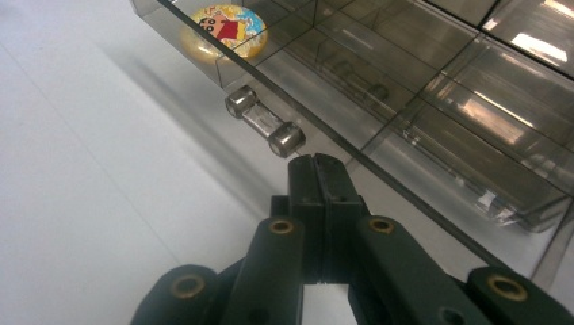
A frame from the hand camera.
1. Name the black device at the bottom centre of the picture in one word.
gripper
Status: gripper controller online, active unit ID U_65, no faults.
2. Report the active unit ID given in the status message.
U_65
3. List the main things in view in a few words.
clear divided organizer, round cartoon badge, glass fuse, black gripper
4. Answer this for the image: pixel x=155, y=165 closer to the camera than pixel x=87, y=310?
no
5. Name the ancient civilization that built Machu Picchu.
the Inca
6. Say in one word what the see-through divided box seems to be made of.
plastic
